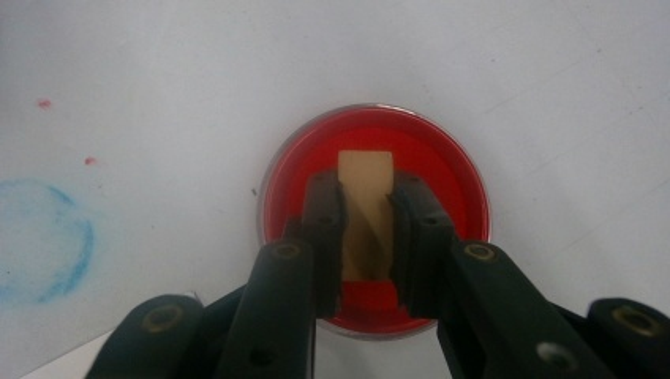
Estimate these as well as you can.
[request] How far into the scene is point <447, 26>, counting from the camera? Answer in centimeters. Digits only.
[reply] 14.7
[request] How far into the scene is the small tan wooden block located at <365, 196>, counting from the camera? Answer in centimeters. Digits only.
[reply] 9.1
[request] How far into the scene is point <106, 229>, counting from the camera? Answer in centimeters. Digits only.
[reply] 12.2
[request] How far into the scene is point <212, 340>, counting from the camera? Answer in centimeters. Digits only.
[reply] 6.2
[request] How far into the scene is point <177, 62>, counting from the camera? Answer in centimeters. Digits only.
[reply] 13.6
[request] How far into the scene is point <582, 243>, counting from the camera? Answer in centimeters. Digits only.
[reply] 13.4
